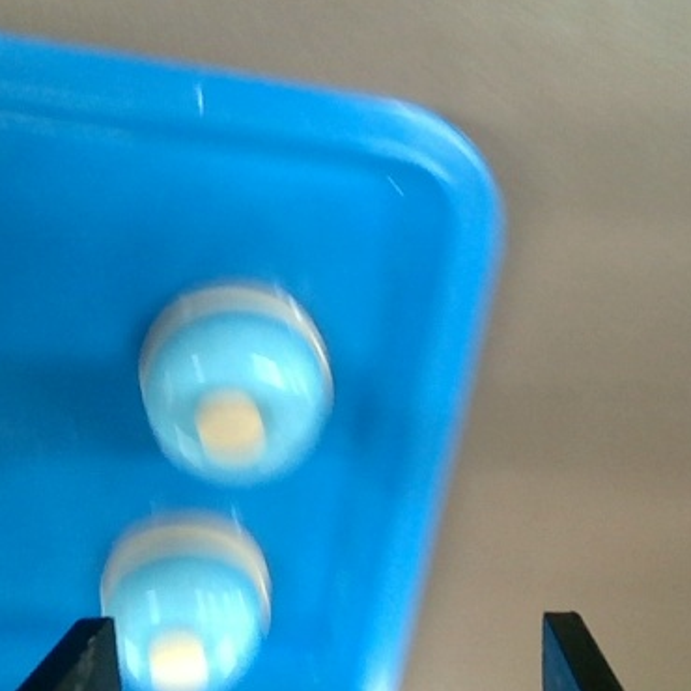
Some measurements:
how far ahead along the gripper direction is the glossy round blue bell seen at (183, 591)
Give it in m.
0.088
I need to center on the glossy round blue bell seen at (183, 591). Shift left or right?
left
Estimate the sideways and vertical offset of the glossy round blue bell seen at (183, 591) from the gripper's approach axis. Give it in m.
0.057 to the left, 0.030 down
